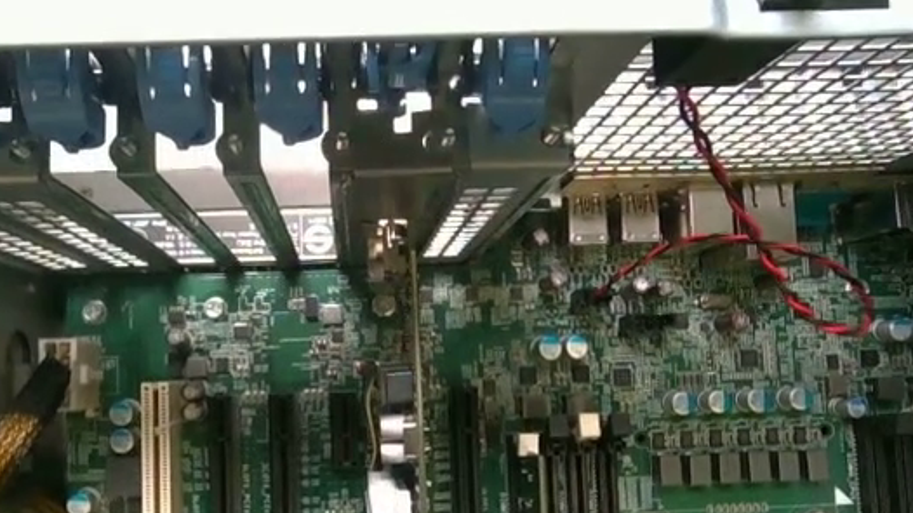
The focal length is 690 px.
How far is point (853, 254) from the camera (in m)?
0.246
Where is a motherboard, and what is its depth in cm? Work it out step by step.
Position in the image: (647, 466)
Edge pixels: (69, 433), (909, 474)
Apparent size = √((909 - 69)² + (474 - 433)²) = 841 px
Actual size ≈ 29.2 cm
Depth = focal length × actual size / apparent size = 690 × 29.2 / 841 = 24.0 cm
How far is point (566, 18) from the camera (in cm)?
9.2
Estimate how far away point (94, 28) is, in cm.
9.0
